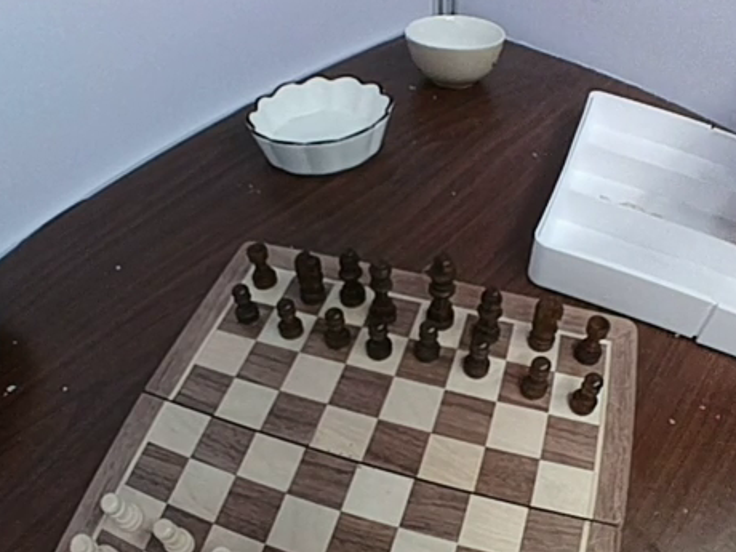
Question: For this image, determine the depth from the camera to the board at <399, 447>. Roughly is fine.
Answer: 11 in

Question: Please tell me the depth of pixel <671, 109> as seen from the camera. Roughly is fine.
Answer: 24 in

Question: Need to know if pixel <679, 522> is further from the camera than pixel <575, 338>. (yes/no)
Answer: No

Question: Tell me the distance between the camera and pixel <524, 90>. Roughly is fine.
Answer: 24 in

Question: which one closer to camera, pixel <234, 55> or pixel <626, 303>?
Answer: Pixel <626, 303>

